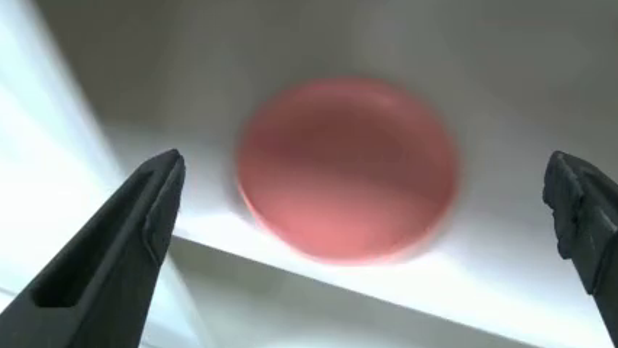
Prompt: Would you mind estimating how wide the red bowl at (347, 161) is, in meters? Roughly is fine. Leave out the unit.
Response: 0.16

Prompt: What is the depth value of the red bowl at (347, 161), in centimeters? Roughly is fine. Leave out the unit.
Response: 35

